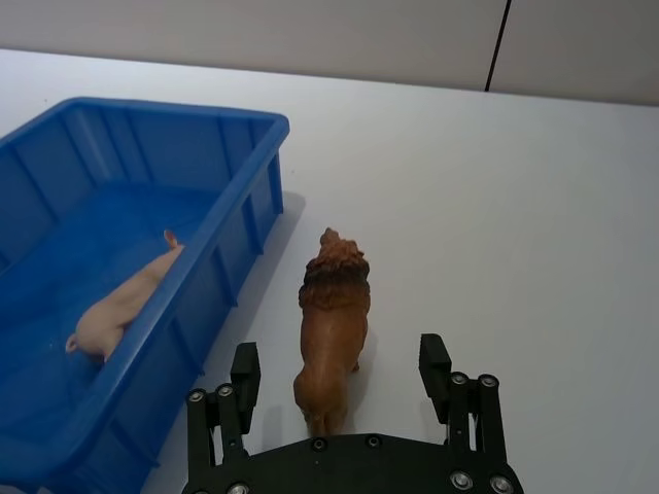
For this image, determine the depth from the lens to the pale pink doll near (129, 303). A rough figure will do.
Approx. 21 centimeters.
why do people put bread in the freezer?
freezing keeps it from going moldy, so it lasts a lot longer.
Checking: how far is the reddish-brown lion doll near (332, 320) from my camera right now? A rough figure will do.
Approx. 18 centimeters.
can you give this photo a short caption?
a toy lion between the fingers of a gripper, beside a blue bin.
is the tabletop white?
yes, it's white.
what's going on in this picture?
a black gripper is reaching toward a brown toy lion on a white table, next to a blue plastic bin with a pale pink toy animal in it.
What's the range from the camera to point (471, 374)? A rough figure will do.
Approx. 22 centimeters.
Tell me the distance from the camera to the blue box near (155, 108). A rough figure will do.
Approx. 30 centimeters.
